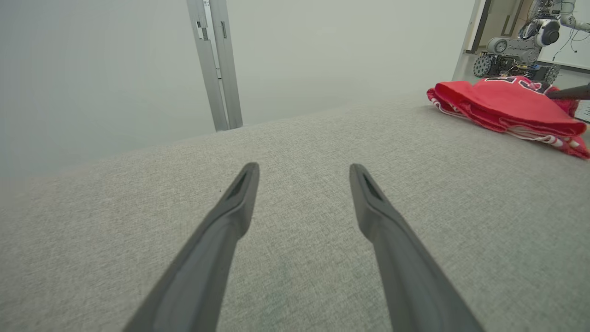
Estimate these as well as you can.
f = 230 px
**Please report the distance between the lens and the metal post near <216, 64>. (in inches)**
21.6 in.

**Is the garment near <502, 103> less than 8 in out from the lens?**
No.

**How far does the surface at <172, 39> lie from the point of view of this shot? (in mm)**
483 mm.

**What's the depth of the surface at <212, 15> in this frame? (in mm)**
497 mm.

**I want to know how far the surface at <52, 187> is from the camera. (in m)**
0.211 m.

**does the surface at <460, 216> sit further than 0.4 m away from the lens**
No.

